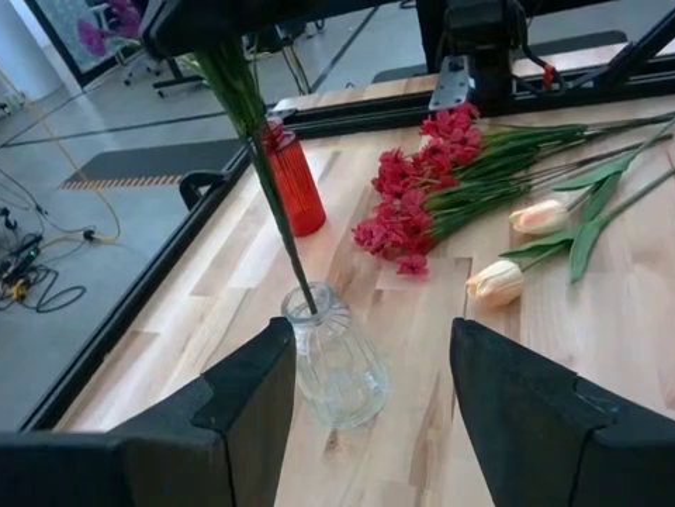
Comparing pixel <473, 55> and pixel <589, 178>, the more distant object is pixel <473, 55>.
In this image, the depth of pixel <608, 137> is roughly 51.4 centimeters.
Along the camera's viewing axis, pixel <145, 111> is 397.9 centimeters out.
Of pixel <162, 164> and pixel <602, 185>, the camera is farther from pixel <162, 164>.
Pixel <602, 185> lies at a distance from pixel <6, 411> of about 206.4 centimeters.
